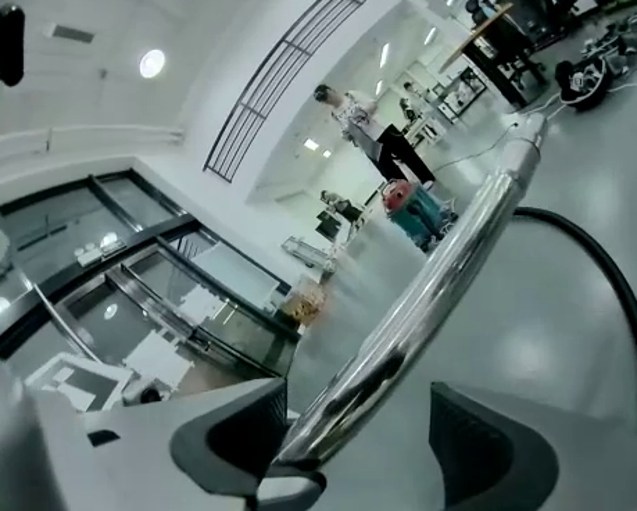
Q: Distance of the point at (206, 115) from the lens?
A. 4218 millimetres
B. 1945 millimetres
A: A.
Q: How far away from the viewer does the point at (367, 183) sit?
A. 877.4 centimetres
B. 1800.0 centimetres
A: A.
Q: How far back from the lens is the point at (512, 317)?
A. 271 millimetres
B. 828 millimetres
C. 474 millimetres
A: C.
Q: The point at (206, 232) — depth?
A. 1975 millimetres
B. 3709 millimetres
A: B.
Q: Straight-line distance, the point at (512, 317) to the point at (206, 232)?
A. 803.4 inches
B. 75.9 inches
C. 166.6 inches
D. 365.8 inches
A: C.
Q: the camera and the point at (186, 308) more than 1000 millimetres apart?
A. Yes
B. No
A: A.
